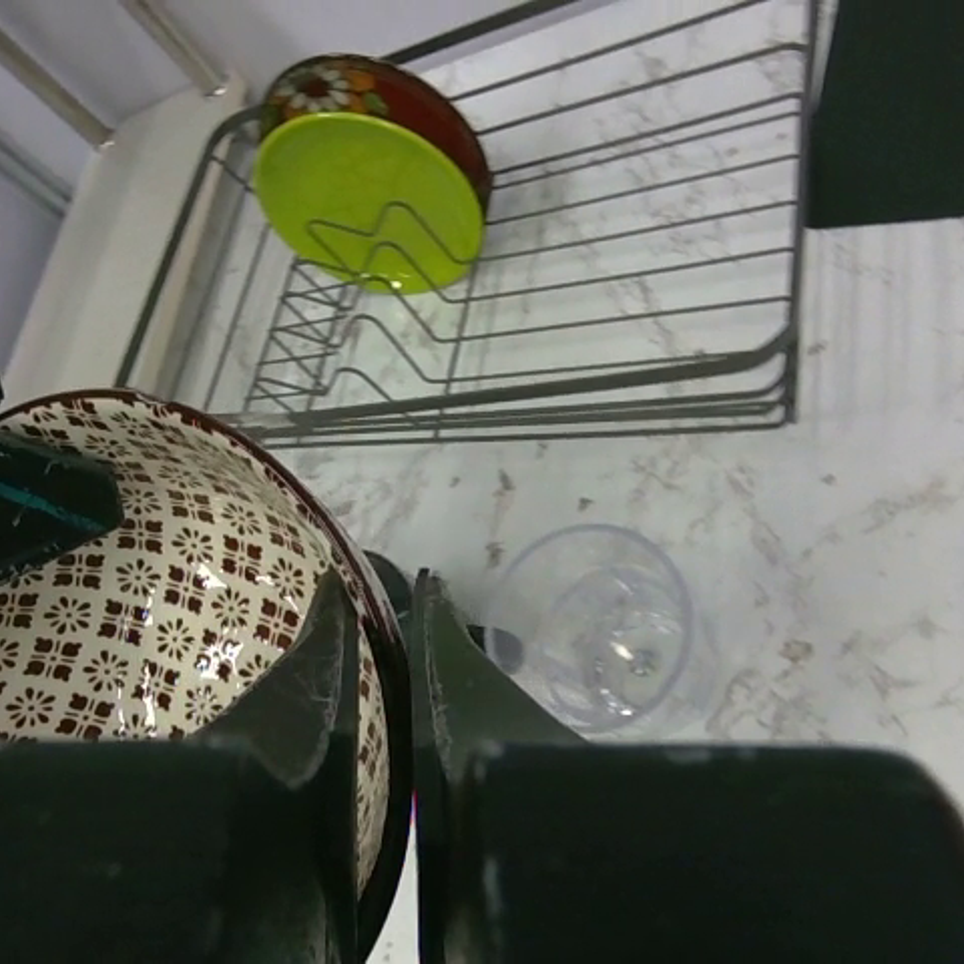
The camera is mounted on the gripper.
(1) Toward the small patterned bowl at (139, 633): does the lime-green plate at (368, 201) go closer to the camera or farther from the camera?
Solution: closer
(2) The small patterned bowl at (139, 633) is the target. Which way does the lime-green plate at (368, 201) have to move in the image to reach it, right or left?
Solution: left
(3) Based on the image, is the lime-green plate at (368, 201) less than 200 mm across? (Y/N)
Solution: Y
